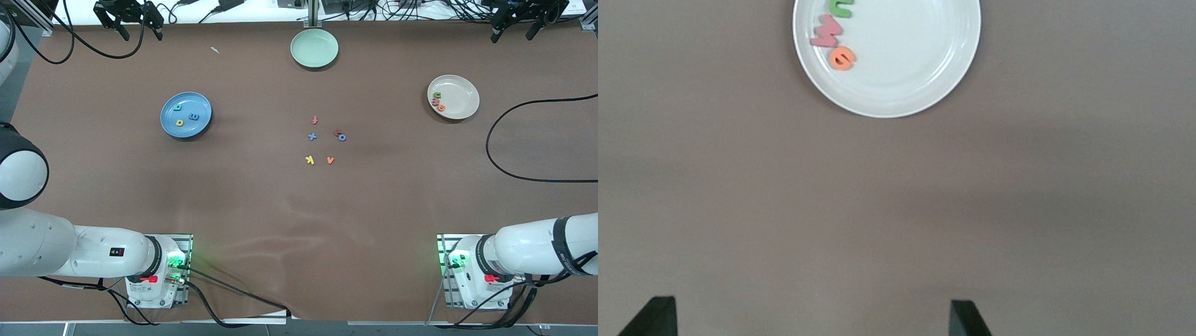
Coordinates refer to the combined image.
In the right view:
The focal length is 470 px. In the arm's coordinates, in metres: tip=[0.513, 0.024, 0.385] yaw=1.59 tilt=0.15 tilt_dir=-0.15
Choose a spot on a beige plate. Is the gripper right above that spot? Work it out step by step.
Beige plate: at (923, 19)
Where the gripper would land: (842, 107)
Error right in the image ≈ 0.089 m
Error up in the image ≈ 0.094 m
Image right, in the arm's axes = (cos(yaw), sin(yaw)) = (cos(1.59), sin(1.59)) = (-0.019, 1.000)
Image up, in the arm's axes = (-sin(yaw), cos(yaw)) = (-1.000, -0.019)
Move = error right × image right + error up × image up = 0.089 × (-0.019, 1.000) + 0.094 × (-1.000, -0.019) = (-0.096, 0.087) m
Goal = tip + move = (0.513, 0.024) + (-0.096, 0.087) = (0.417, 0.111) m
Distance to move = √((-0.096)² + 0.087²) = 0.130 m
Lined up (within 0.02 m)? 0.130 ≥ 0.02, so no
